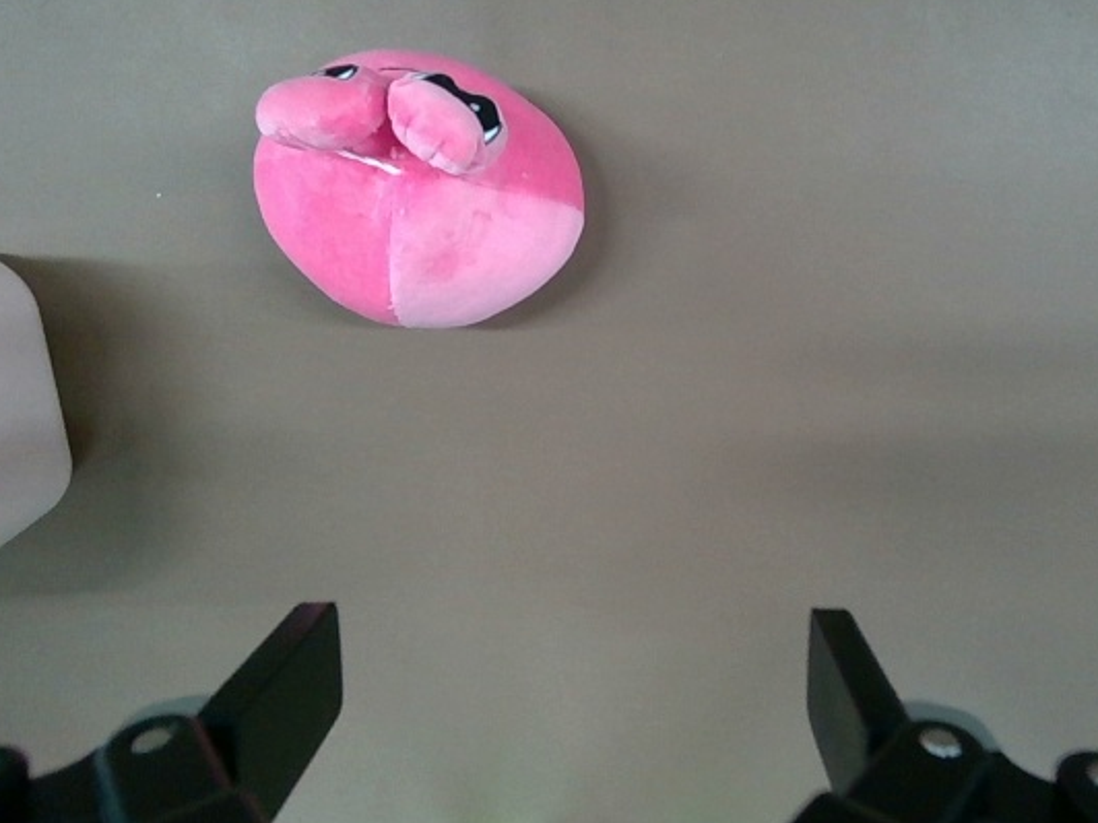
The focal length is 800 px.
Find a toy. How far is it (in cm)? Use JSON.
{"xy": [417, 188], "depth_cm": 40.2}
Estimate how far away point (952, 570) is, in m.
0.605
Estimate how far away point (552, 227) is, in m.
0.461
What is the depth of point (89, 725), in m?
0.631
